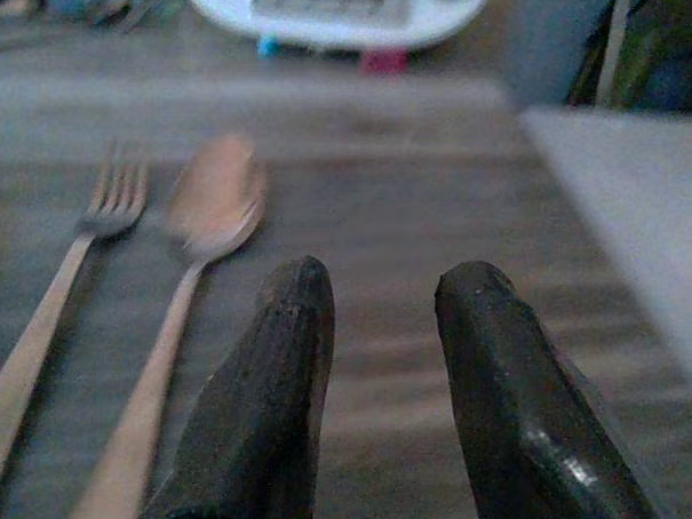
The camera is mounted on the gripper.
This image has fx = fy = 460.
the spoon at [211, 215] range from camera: 19 cm
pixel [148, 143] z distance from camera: 25 cm
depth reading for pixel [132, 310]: 16 cm
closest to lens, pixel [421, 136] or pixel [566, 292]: pixel [566, 292]
